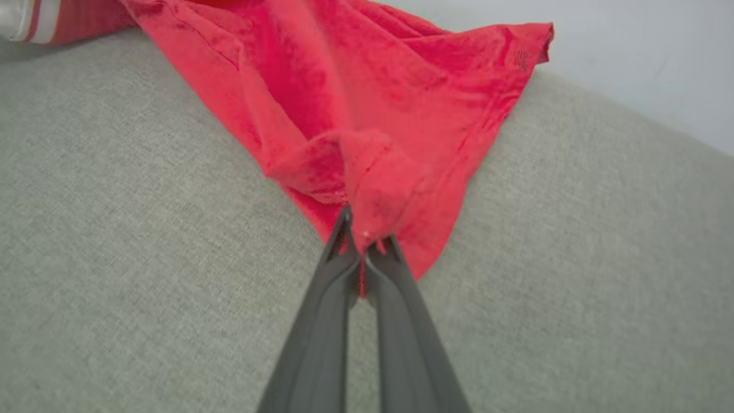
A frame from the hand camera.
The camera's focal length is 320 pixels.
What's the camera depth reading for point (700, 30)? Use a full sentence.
The camera is separated from point (700, 30) by 31.1 centimeters.

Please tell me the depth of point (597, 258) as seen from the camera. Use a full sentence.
In this image, the depth of point (597, 258) is roughly 18.0 centimeters.

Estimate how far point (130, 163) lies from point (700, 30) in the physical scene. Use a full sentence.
The direct distance between point (700, 30) and point (130, 163) works out to 52.8 centimeters.

